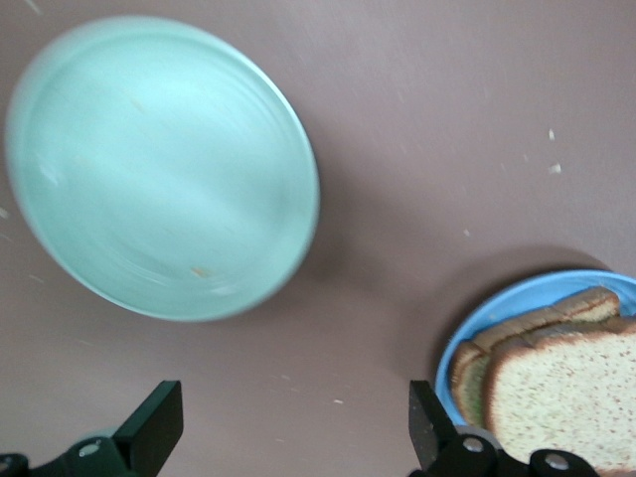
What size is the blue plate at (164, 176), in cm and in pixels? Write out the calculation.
True span: about 22.0 cm
Edges: (43, 50), (279, 286)
Span in the image = sqrt((279 - 43)^2 + (286 - 50)^2) = 334 px
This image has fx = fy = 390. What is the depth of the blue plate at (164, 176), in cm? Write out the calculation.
Distance = focal length * true span / span in the image = 390 * 22.0 / 334 = 25.7 cm
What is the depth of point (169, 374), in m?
0.342
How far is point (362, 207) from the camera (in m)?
0.285
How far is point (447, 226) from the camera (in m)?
0.289
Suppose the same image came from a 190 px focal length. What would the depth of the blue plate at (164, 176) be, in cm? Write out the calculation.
Distance = focal length * true span / span in the image = 190 * 22.0 / 334 = 12.5 cm
